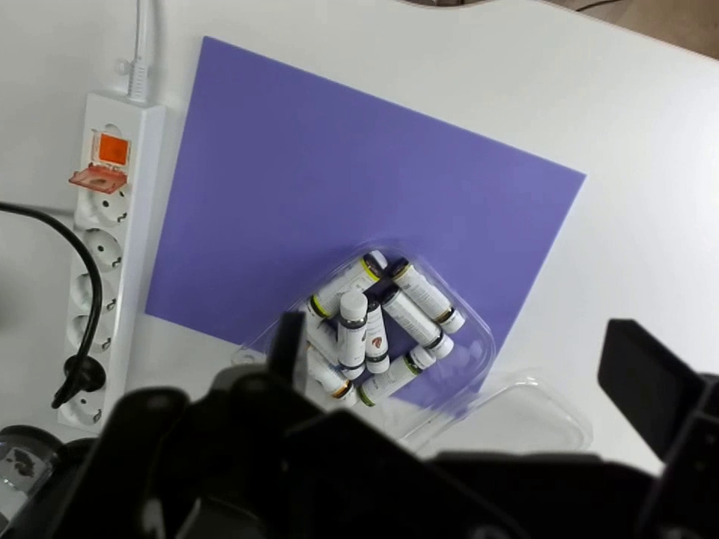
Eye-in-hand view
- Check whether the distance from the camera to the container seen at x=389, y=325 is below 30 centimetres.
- no
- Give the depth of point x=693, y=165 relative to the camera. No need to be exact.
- approximately 45 centimetres
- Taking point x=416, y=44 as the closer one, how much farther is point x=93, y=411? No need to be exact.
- approximately 11 centimetres
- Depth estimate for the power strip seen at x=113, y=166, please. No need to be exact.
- approximately 44 centimetres
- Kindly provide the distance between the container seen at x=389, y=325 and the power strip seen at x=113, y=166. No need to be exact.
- approximately 27 centimetres
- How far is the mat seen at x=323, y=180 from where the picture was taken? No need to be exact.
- approximately 47 centimetres
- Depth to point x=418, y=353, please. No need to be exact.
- approximately 50 centimetres
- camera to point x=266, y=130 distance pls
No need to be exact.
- approximately 46 centimetres
